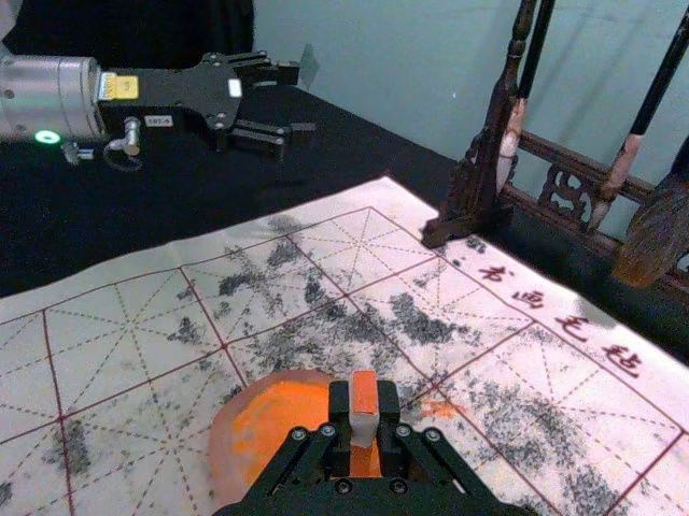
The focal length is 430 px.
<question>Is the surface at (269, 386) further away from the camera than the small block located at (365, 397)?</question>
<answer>Yes.</answer>
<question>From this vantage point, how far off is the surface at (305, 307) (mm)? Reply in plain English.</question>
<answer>The camera sees the surface at (305, 307) at a depth of 316 millimeters.</answer>
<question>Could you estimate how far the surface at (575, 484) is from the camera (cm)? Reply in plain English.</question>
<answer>The camera sees the surface at (575, 484) at a depth of 21.4 centimeters.</answer>
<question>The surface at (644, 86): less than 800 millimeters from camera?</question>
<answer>Yes.</answer>
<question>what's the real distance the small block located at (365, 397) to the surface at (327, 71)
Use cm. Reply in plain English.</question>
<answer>A straight line from the small block located at (365, 397) to the surface at (327, 71) would be 64.3 centimeters long.</answer>
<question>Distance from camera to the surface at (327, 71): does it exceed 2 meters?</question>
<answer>No.</answer>
